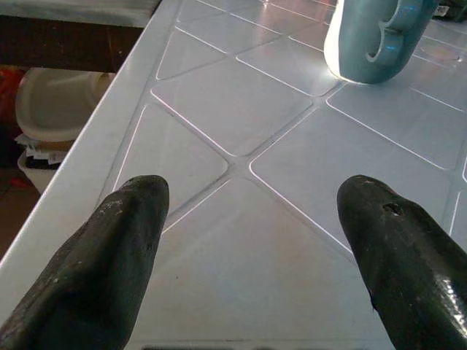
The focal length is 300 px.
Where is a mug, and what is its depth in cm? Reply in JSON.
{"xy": [379, 37], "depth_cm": 22.5}
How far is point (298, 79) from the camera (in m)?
0.260
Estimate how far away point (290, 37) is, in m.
0.350
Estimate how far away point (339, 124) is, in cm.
21.1
